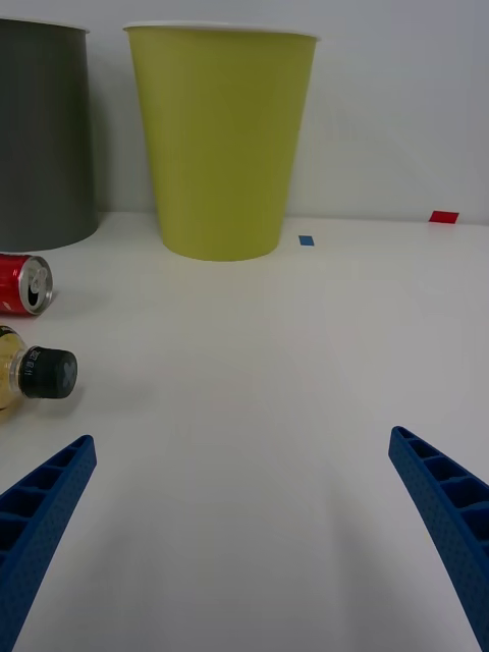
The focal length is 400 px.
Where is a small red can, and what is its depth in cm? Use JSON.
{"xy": [20, 283], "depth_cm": 33.3}
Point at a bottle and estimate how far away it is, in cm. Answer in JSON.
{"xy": [19, 370], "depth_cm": 23.2}
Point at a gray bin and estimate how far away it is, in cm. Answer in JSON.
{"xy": [46, 168], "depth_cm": 44.5}
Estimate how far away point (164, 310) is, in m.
0.380
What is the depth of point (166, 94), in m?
0.382
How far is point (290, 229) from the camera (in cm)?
58.9
